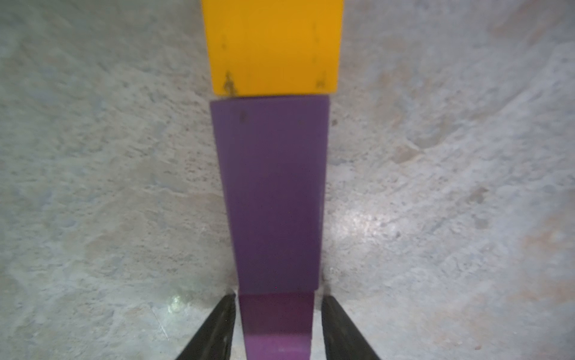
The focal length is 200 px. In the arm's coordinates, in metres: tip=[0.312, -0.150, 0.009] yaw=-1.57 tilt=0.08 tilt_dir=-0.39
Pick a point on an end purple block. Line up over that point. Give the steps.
End purple block: at (277, 323)
Spot straight below the gripper: (279, 303)
Offset right in the picture ≈ -0.001 m
Offset up in the picture ≈ 0.007 m (measured parallel to the ground, though from here the point appears below the landing spot)
Picture right, in the arm's axes = (cos(yaw), sin(yaw)) = (cos(-1.57), sin(-1.57)) = (0.001, -1.000)
Picture up, in the arm's axes = (-sin(yaw), cos(yaw)) = (1.000, 0.001)
Move = offset right × picture right + offset up × picture up = -0.001 × (0.001, -1.000) + 0.007 × (1.000, 0.001) = (0.007, 0.001) m
New position = tip + move = (0.312, -0.150) + (0.007, 0.001) = (0.319, -0.149) m
Distance to move = √(0.007² + 0.001²) = 0.007 m
Lined up to begin with (within 0.02 m)? 0.007 < 0.02, so yes
